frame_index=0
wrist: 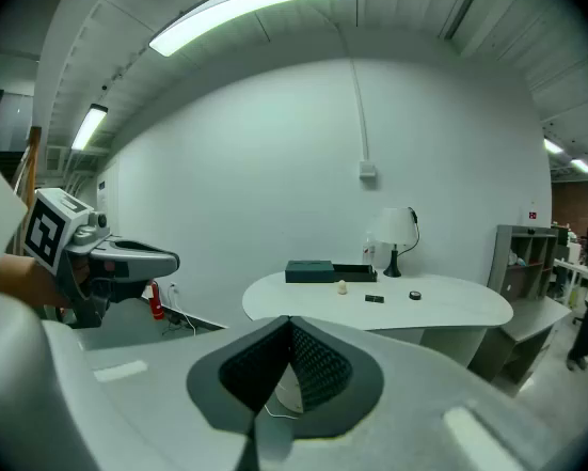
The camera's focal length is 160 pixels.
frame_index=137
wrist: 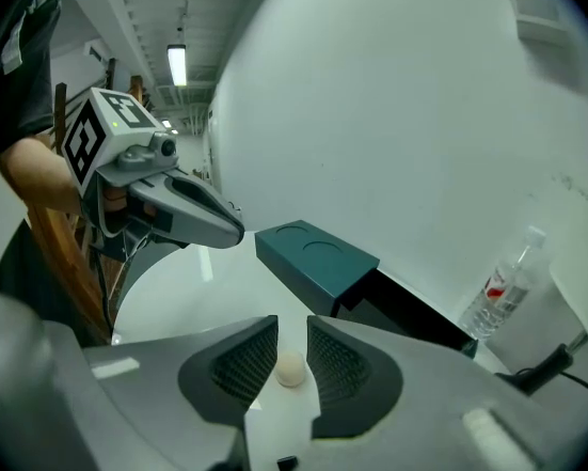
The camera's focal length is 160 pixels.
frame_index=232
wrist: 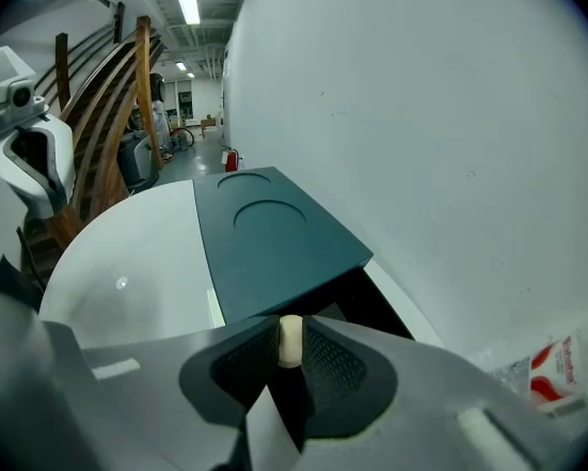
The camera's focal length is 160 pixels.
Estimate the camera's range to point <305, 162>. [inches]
15.9 inches.
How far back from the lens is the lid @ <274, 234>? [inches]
6.4 inches.
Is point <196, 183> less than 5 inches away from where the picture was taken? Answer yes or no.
No.
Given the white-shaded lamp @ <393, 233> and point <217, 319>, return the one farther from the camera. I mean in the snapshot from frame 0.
Point <217, 319>.
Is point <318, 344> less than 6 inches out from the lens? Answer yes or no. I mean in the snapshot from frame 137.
Yes.
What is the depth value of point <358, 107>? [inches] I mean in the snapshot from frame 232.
8.4 inches.
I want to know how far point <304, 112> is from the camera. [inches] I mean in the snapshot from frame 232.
13.9 inches.
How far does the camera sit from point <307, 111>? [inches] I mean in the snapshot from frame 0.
34.4 inches.
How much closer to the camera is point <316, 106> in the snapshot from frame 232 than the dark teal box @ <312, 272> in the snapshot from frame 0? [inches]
18.2 inches.
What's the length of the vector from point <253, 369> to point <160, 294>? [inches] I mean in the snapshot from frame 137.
12.6 inches.
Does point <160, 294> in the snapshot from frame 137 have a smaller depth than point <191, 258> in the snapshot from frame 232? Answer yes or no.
No.
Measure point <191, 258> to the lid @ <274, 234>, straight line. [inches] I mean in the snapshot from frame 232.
5.3 inches.
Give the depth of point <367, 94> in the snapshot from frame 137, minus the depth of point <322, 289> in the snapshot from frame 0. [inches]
-16.1 inches.
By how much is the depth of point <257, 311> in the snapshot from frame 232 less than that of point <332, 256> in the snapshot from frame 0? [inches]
34.4 inches.
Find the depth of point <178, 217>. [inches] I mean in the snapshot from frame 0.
49.5 inches.
